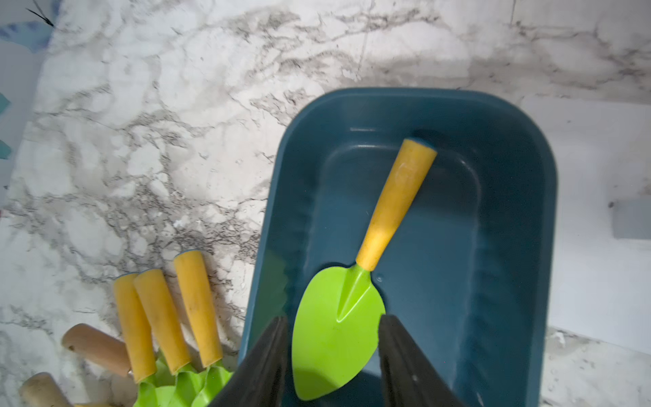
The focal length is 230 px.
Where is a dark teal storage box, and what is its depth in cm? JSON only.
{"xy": [462, 273], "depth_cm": 17.8}
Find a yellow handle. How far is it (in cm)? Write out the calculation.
Location: (417, 156)
Endpoints: (360, 266), (422, 143)
Size in the image = √((422 - 360)² + (266 - 143)²) = 138 px
Physical size ≈ 9.8 cm
Distance from the camera = focal length · physical size / size in the image = 230 · 9.8 / 138 = 16.3 cm
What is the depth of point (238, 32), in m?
0.268
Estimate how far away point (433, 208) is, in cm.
18.9
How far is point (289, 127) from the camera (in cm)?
16.1
